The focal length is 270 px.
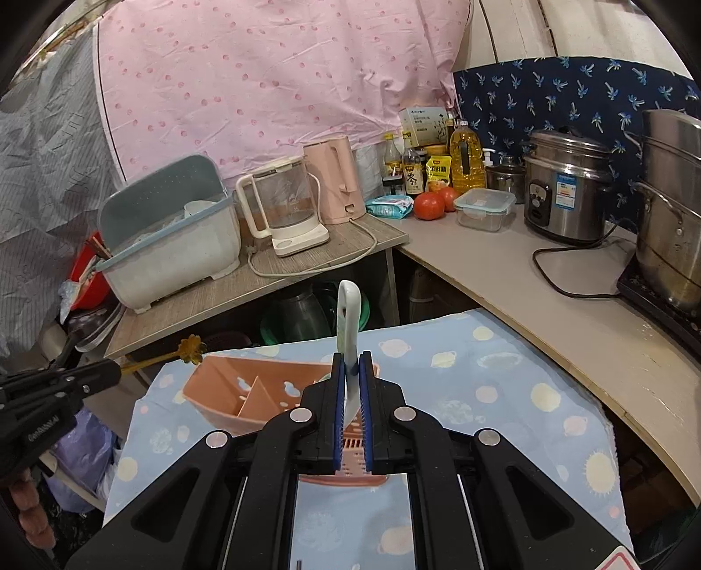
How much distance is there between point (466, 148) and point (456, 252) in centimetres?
37.8

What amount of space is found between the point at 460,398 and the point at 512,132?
971 millimetres

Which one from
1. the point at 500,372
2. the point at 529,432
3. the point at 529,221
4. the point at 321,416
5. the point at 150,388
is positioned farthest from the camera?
the point at 529,221

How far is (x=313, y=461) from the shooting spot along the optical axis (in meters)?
0.061

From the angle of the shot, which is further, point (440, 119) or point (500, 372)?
point (440, 119)

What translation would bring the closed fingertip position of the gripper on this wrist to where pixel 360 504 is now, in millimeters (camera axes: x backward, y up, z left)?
(-100, -189, -8)

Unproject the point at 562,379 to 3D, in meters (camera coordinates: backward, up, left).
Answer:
(-0.293, -0.123, -0.304)

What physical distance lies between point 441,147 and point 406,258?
52.7 centimetres

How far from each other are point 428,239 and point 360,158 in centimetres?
46.2

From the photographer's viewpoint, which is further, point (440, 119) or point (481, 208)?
point (440, 119)

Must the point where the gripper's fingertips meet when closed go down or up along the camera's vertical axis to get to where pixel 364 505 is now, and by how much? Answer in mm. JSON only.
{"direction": "down", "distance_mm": 189}

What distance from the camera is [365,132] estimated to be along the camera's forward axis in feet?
2.800

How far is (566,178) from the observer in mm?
414

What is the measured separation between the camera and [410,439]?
0.067m

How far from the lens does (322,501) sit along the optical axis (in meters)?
0.237

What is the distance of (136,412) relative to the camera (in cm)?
36.0

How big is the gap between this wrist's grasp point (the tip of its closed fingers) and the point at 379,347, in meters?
0.310

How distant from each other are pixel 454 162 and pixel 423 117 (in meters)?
0.333

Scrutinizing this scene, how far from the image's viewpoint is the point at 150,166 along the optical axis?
59.6 centimetres

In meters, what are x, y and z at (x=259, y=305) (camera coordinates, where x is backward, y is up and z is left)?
(-0.839, -0.033, 0.298)

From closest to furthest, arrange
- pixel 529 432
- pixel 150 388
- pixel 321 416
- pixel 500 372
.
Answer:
pixel 321 416, pixel 529 432, pixel 500 372, pixel 150 388

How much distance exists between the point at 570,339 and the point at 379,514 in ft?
1.146

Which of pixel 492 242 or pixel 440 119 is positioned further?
pixel 440 119

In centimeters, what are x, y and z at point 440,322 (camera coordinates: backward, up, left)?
(-45.3, -4.8, -15.3)

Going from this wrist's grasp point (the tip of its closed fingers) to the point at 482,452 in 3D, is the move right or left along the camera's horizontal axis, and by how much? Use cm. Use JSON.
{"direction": "right", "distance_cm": 3.2}

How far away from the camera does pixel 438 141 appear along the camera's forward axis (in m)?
0.937

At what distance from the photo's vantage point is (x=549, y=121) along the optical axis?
566 mm
